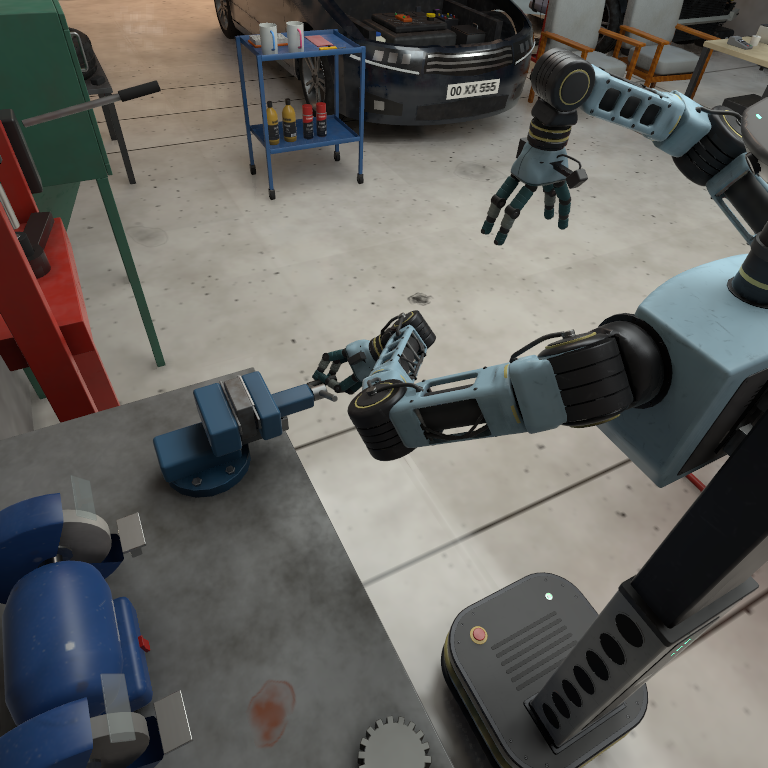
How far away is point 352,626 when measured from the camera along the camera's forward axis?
2.789 ft

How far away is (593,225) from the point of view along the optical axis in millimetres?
3644

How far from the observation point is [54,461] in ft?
3.399

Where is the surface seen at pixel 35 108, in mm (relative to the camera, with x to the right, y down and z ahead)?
(-1052, -832, 1671)

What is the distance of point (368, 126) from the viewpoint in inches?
183.29

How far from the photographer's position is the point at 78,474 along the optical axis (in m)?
1.018

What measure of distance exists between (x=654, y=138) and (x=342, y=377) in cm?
180.8

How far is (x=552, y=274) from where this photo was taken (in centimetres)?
320.5

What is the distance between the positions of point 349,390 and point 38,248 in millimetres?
874

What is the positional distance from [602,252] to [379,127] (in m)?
2.297

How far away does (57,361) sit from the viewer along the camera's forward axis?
1.229 m

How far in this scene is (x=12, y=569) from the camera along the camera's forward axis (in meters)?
0.732

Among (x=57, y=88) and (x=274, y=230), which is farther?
(x=274, y=230)

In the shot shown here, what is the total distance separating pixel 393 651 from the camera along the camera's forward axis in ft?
2.714

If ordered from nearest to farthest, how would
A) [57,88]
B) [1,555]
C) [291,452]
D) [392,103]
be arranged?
[1,555] < [291,452] < [57,88] < [392,103]

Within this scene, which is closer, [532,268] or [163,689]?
[163,689]

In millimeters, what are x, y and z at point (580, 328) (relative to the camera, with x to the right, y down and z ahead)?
(1016, -287, 2861)

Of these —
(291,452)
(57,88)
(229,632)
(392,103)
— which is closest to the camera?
(229,632)

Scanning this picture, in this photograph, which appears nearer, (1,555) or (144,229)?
(1,555)

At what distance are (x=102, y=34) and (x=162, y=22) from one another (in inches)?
32.01

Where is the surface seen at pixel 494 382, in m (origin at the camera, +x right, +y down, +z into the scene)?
(0.134, -0.002, 0.669)

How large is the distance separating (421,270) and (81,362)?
1.874 meters

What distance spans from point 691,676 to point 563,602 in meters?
0.514
